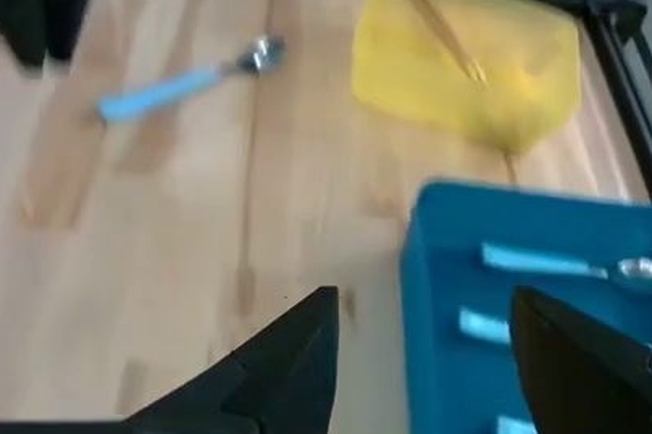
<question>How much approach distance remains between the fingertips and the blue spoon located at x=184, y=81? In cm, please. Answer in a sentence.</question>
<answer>It's 32 centimetres.</answer>
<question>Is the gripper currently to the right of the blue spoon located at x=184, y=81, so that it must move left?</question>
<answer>yep</answer>
